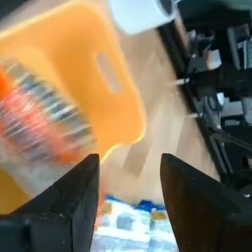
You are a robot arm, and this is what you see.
[INFO] claw alignment to the yellow-orange bin at (97, 63): 2.0 cm left; 2.1 cm up.
[INFO] the yellow-orange bin at (97, 63) depth estimate: 25.8 cm.
